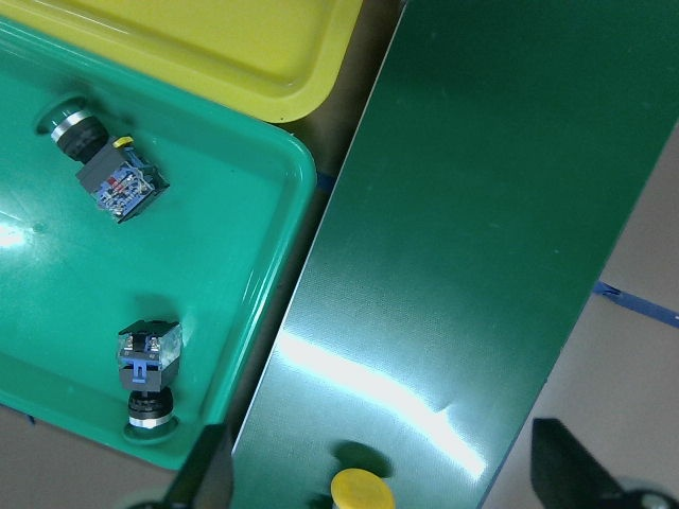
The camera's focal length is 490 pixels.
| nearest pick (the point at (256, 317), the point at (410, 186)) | point at (410, 186) |
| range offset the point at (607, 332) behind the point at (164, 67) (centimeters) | 5 |
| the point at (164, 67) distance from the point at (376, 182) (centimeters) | 14 |
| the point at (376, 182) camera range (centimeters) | 26 |
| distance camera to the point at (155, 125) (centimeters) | 32 |
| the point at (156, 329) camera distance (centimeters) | 33 |
